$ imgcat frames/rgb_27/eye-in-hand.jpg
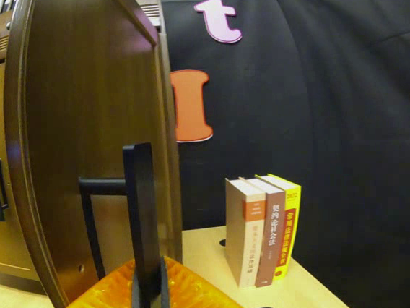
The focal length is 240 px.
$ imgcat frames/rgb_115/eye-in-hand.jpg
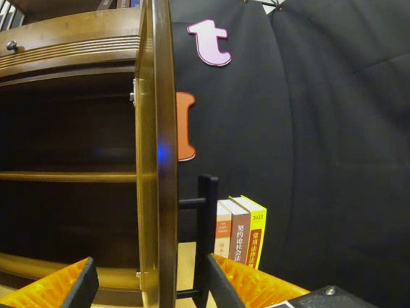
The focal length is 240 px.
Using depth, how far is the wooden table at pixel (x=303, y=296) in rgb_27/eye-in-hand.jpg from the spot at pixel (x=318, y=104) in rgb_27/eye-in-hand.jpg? The distance is about 0.88 m.
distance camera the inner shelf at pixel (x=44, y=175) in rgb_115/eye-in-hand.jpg Looks like 0.36 m.
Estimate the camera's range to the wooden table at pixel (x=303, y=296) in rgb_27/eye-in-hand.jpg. Maybe 0.40 m.
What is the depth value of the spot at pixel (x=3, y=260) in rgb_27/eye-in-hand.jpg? It's about 0.33 m away.
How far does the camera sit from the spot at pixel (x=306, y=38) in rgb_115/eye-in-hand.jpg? Close to 0.96 m.
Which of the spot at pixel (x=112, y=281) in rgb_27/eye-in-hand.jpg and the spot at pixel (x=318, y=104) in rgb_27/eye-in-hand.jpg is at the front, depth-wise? The spot at pixel (x=112, y=281) in rgb_27/eye-in-hand.jpg is in front.
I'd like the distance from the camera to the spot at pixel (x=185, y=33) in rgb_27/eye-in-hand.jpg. Close to 0.87 m.
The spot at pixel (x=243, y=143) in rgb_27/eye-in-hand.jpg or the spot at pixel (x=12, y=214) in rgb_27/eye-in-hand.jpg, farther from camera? I think the spot at pixel (x=243, y=143) in rgb_27/eye-in-hand.jpg.
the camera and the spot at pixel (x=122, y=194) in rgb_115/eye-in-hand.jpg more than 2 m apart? No
